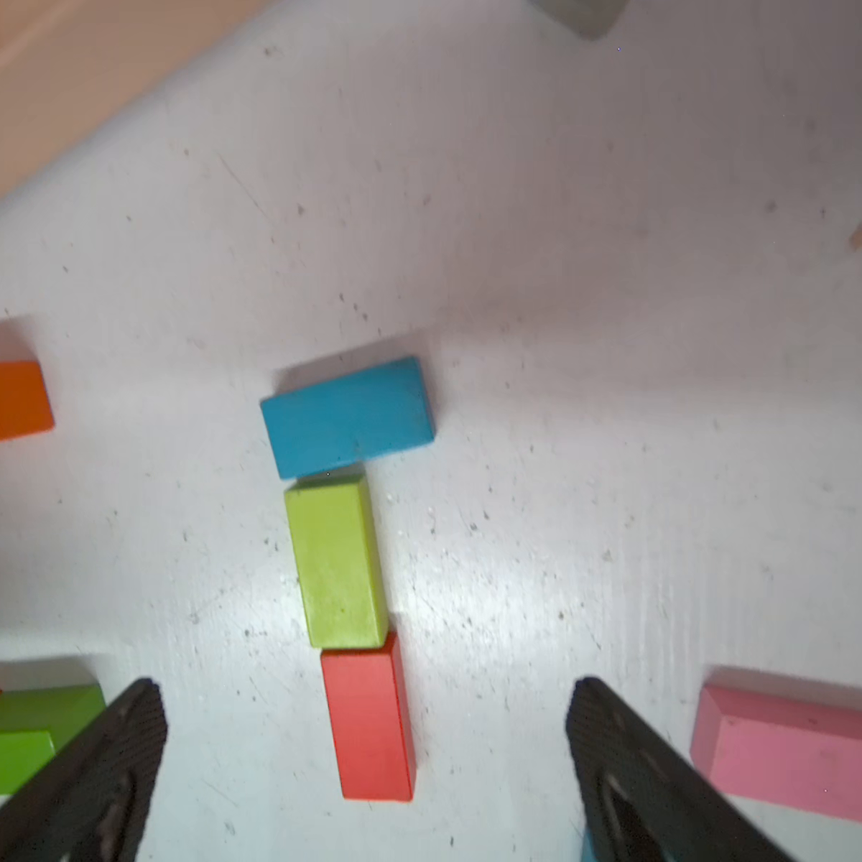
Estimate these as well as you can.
(1) Is the red block seen at <371, 720> more than 7 cm in width?
Solution: no
(2) How long do you think the lime block seen at <337, 560> is (cm)? Round it.
Solution: about 6 cm
(3) What's the minimum gripper opening that fits around the lime block seen at <337, 560> (cm)? Round it.
Solution: about 3 cm
(4) Length of the red block seen at <371, 720> (cm)? Round it.
Solution: about 6 cm
(5) Compute the depth of the red block seen at <371, 720> in camera coordinates. Use cm. Round it.
Solution: about 19 cm
(6) Looking at this photo, what's the depth of the blue block seen at <348, 414> (cm)? Round it.
Solution: about 17 cm
(7) what depth is the lime block seen at <337, 560> at
Use cm. Round it.
Solution: about 18 cm
